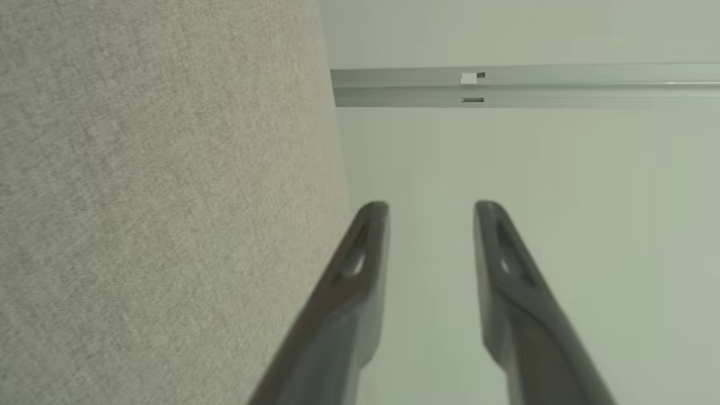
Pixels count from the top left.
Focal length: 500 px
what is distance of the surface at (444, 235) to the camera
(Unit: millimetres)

approximately 904 millimetres

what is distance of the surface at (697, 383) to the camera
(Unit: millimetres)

approximately 942 millimetres

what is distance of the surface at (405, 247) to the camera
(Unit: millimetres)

approximately 928 millimetres

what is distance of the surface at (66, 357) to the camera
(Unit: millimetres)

approximately 170 millimetres

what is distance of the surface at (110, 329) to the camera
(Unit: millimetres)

approximately 186 millimetres

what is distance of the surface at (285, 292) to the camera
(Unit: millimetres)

approximately 321 millimetres

